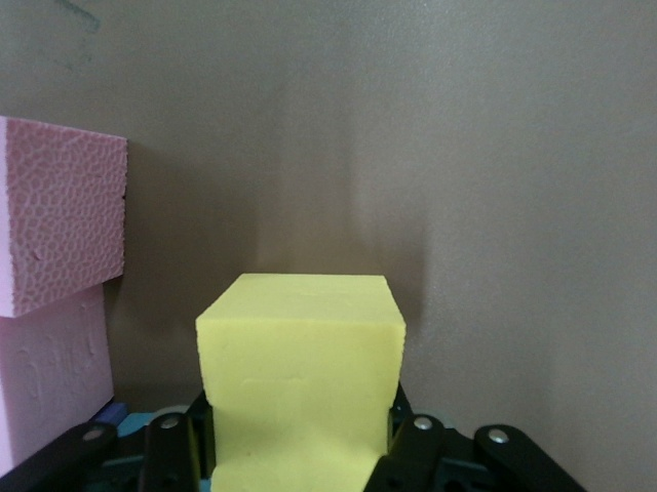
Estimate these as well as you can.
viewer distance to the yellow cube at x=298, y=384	122mm.
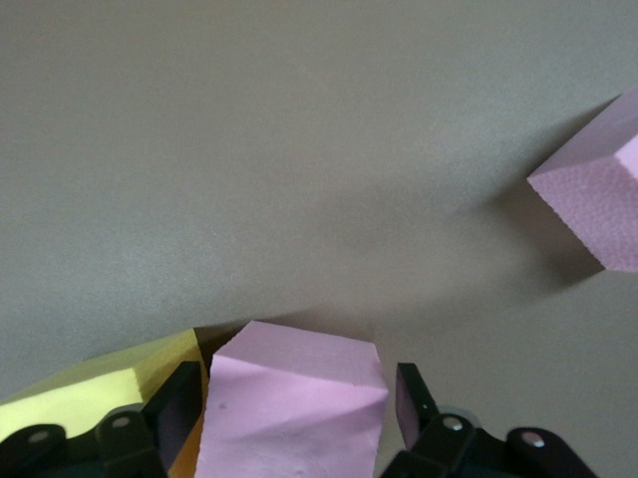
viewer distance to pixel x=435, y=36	189mm.
